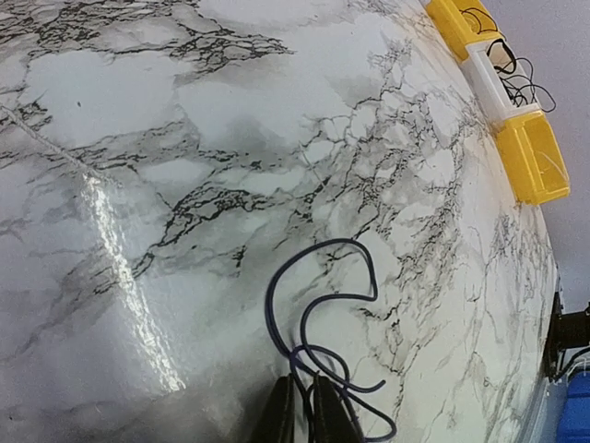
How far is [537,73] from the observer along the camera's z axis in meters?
0.457

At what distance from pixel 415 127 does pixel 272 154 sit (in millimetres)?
133

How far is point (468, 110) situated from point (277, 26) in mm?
275

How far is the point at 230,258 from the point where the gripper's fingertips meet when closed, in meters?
0.050

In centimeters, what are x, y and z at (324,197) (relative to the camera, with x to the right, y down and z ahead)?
(1.0, -1.3, 13.3)

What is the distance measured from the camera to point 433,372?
5.96 inches

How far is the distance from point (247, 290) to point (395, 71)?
0.682 feet

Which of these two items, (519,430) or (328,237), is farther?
(519,430)

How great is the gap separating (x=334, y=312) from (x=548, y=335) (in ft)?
1.486

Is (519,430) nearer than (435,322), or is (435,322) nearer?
(435,322)

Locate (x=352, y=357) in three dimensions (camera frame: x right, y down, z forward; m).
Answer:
(0.021, 0.054, 0.120)

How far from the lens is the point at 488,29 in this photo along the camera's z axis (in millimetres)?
433

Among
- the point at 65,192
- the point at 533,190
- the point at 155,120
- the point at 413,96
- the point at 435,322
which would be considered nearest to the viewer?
the point at 65,192

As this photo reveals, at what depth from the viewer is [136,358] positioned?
75mm

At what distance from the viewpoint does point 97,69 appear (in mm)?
85

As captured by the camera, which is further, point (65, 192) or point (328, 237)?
point (328, 237)

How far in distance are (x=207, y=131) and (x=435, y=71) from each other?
0.284 meters

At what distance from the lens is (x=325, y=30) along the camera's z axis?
6.86 inches

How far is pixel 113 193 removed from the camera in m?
0.082

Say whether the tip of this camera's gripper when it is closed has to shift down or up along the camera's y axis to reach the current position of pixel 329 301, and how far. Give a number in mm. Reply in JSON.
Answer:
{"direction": "up", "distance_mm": 24}

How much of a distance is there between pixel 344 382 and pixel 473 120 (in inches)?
13.26

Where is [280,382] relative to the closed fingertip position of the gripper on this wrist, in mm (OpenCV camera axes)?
(-7, -7, -8)

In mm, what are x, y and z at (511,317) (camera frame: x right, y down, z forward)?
(205, 88, 248)

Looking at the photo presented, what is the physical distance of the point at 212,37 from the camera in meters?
0.119

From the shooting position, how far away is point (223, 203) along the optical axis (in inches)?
4.10

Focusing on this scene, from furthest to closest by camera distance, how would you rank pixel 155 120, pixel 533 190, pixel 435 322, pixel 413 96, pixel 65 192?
pixel 533 190
pixel 413 96
pixel 435 322
pixel 155 120
pixel 65 192

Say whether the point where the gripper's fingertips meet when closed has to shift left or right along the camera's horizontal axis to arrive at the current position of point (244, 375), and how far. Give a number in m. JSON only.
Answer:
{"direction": "left", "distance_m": 0.019}
